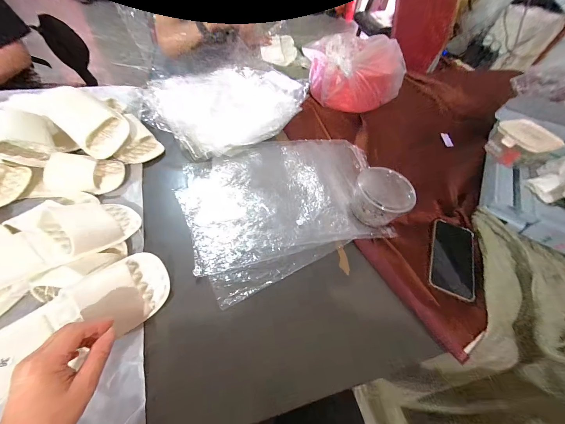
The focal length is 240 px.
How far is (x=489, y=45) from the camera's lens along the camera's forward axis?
189.8 cm

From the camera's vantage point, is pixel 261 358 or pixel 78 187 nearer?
pixel 261 358

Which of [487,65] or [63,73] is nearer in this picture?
[63,73]

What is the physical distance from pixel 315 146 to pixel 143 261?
48.2 cm

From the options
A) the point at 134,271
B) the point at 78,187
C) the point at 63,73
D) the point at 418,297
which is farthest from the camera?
the point at 63,73

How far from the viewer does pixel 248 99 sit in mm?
621

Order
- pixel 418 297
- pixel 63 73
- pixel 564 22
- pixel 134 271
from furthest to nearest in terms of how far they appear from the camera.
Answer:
pixel 564 22 > pixel 63 73 > pixel 418 297 > pixel 134 271

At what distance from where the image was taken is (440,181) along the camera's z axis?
0.632m

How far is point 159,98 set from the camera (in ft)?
2.357

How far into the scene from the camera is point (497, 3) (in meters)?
1.852

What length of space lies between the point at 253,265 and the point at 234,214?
12.3 centimetres

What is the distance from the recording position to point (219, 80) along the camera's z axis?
67.5cm

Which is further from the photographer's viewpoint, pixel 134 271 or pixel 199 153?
pixel 199 153

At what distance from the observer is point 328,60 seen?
725mm

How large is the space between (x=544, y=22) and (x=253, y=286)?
2.657 metres

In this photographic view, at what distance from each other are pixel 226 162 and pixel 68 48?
3.879 feet

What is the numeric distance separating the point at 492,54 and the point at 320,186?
92.06 inches

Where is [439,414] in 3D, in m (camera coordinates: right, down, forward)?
(0.362, 0.466, 0.555)

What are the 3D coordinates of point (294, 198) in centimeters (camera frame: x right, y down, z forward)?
(2.7, -2.9, 53.8)

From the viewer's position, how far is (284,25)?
110.8cm

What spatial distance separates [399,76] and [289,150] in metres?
0.521

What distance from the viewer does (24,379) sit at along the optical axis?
0.226 meters

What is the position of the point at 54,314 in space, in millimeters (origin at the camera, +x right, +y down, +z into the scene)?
(-307, 138, 324)
